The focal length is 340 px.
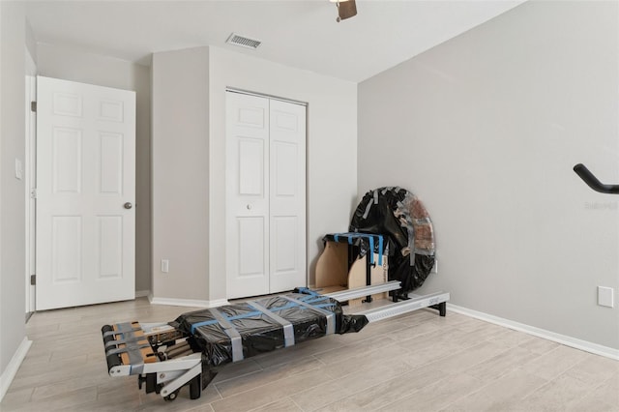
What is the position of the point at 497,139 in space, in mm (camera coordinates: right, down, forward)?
(1566, -551, 2797)

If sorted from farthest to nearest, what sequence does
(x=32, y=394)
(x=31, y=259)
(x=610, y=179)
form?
(x=31, y=259)
(x=610, y=179)
(x=32, y=394)

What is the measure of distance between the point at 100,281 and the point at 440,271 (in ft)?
10.9

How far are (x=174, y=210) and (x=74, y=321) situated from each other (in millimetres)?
1232

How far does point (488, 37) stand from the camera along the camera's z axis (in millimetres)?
2852

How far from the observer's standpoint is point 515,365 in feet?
6.72

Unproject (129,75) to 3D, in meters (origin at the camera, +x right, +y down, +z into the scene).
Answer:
(-1.93, -1.39, 3.59)

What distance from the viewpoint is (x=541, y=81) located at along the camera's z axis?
2525 millimetres

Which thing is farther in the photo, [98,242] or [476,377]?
[98,242]

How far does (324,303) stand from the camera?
2.36 meters

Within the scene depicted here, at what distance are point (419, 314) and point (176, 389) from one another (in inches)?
84.7

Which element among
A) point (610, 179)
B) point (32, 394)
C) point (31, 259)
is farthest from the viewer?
point (31, 259)

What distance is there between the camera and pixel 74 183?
10.5 ft

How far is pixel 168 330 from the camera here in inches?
79.0

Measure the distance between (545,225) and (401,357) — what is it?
1.46m

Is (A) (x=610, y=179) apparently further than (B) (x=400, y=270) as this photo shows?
No

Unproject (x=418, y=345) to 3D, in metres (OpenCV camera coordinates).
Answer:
(0.75, 0.97, 2.32)

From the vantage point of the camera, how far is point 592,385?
1827 mm

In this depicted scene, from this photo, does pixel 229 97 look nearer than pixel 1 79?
No

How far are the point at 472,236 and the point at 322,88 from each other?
237 cm

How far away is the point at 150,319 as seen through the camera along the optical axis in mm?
2850

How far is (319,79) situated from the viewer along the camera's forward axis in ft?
13.1

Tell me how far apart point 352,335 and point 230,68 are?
2.78 metres
